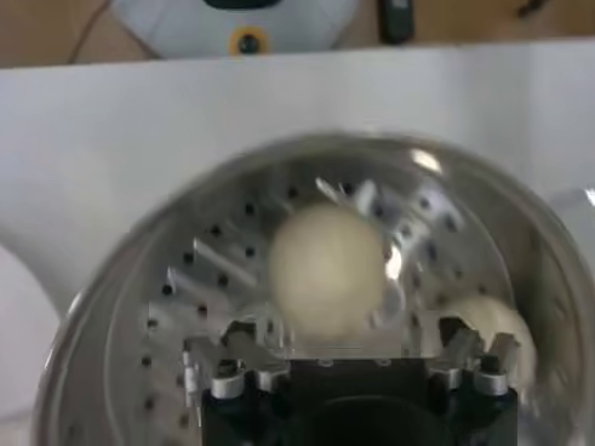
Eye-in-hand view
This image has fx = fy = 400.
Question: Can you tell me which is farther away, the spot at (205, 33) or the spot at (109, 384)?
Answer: the spot at (205, 33)

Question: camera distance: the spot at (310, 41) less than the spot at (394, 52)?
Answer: no

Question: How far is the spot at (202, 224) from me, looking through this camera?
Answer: 9.6 inches

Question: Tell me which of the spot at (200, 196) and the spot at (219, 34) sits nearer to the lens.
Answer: the spot at (200, 196)

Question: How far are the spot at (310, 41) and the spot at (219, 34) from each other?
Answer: 7.6 inches

